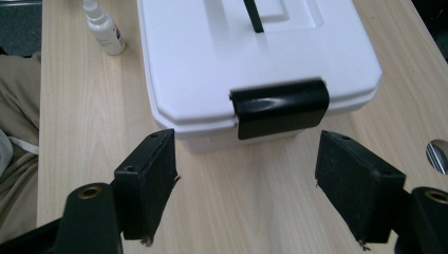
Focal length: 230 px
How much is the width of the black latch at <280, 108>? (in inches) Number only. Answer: 1.4
